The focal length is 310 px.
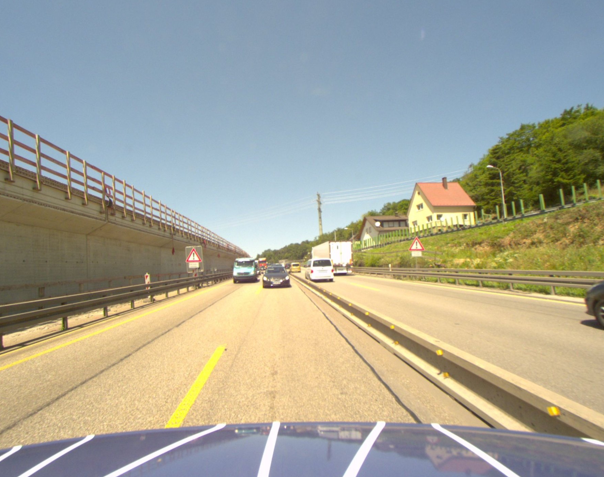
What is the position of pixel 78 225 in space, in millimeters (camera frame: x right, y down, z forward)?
(-9910, -573, 13033)

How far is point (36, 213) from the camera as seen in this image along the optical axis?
10490 millimetres

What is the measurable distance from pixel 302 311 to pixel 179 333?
176 inches

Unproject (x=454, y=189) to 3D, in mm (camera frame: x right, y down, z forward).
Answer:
(26686, -8401, 58726)

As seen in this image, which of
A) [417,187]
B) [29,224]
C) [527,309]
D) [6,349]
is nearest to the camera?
[6,349]

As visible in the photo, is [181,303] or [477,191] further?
[477,191]

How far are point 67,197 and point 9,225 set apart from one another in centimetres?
221

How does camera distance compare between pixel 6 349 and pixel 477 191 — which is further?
pixel 477 191

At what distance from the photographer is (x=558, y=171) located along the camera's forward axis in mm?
43271

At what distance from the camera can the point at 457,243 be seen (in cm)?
2980

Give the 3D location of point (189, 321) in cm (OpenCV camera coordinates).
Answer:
(-350, 256, 914)

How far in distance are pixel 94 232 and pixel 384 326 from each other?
14.9 meters

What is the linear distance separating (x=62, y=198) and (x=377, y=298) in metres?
13.7

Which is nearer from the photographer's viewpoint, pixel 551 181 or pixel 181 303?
pixel 181 303

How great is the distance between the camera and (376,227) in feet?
237

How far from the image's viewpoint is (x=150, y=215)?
2014cm

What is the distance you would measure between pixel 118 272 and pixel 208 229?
21.1 metres

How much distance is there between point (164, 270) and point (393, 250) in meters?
26.6

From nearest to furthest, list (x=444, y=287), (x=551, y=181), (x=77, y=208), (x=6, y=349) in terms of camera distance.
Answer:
(x=6, y=349)
(x=77, y=208)
(x=444, y=287)
(x=551, y=181)

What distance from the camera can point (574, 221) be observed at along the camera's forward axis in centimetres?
2047

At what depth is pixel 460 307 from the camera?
34.8 ft

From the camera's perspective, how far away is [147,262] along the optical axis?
2162cm

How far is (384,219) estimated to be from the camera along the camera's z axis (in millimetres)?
72440
